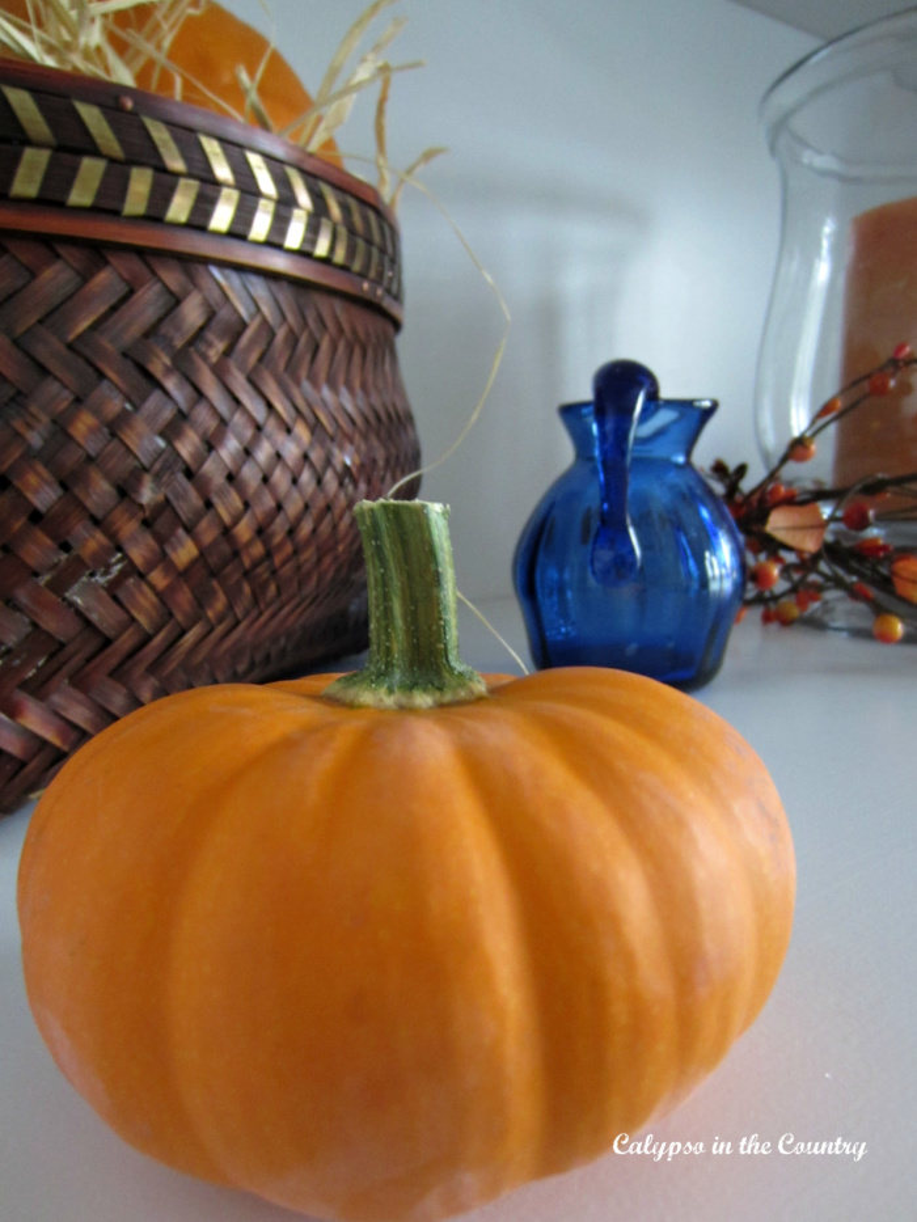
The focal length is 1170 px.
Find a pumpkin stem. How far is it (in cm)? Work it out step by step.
Position in the image: (409, 611)
Opposite edges: (406, 500), (411, 707)
Apparent size = sqrt((411 - 406)^2 + (707 - 500)^2) = 207 px
Physical size: about 3.2 cm
Distance = focal length * physical size / apparent size = 1170 * 3.2 / 207 = 18.1 cm
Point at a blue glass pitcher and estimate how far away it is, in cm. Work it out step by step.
Position in the image: (632, 541)
Opposite edges: (629, 360), (632, 669)
Apparent size = sqrt((632 - 629)^2 + (669 - 360)^2) = 309 px
Physical size: about 8.2 cm
Distance = focal length * physical size / apparent size = 1170 * 8.2 / 309 = 31.0 cm
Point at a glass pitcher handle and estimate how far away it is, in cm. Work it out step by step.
Position in the image: (616, 465)
Opposite edges: (611, 583), (621, 360)
Apparent size = sqrt((621 - 611)^2 + (583 - 360)^2) = 223 px
Physical size: about 5.5 cm
Distance = focal length * physical size / apparent size = 1170 * 5.5 / 223 = 28.9 cm
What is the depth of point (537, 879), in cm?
14.9
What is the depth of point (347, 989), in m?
0.142
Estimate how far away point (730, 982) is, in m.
0.154
